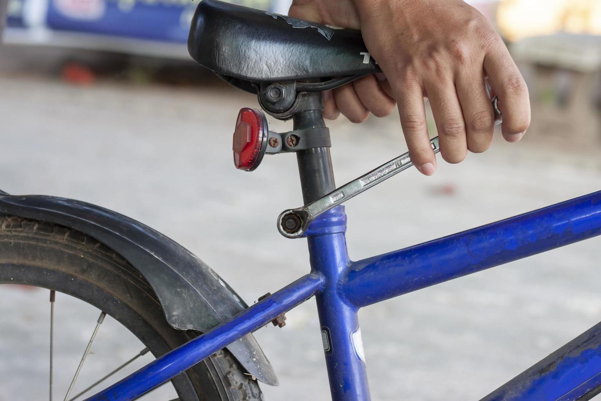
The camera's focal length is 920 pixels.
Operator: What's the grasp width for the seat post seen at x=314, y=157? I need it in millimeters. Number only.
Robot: 26
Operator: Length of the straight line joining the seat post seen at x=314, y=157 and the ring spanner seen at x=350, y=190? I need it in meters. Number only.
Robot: 0.05
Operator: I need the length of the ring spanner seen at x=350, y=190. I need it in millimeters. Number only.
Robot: 197
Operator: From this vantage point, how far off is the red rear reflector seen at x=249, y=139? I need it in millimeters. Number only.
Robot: 719
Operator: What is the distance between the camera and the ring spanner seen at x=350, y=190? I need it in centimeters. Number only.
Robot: 71
